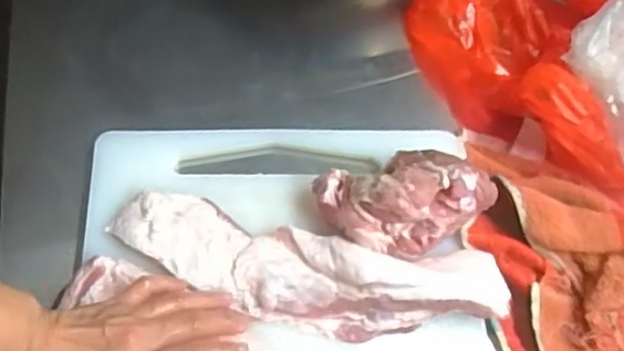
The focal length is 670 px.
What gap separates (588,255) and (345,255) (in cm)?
19.1

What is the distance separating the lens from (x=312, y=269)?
546mm

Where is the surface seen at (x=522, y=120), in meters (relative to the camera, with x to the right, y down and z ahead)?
(0.183, -0.049, 0.610)

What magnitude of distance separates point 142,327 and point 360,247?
179mm

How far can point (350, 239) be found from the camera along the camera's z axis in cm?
54.8

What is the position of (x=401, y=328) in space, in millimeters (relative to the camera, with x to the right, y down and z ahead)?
(70, 122, 560)

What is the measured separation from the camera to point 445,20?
660mm

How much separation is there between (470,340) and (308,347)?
0.432 feet

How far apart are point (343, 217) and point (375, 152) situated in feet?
0.321

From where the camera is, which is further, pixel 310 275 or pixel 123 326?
pixel 310 275

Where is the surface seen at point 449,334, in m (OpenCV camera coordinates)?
(0.110, 0.128, 0.568)

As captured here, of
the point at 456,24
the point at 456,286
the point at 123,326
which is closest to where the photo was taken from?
the point at 123,326

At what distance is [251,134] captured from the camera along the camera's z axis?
0.626m

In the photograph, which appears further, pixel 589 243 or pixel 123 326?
pixel 589 243

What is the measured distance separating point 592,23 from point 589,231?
16.5 cm

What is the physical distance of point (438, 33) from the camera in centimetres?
66.2

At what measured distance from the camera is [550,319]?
568mm

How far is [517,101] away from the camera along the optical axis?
1.993 feet

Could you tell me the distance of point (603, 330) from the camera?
555mm

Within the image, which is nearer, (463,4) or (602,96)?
(602,96)

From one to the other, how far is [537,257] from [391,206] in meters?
0.134

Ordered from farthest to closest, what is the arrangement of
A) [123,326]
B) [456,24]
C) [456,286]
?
[456,24]
[456,286]
[123,326]

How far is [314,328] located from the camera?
0.553 metres
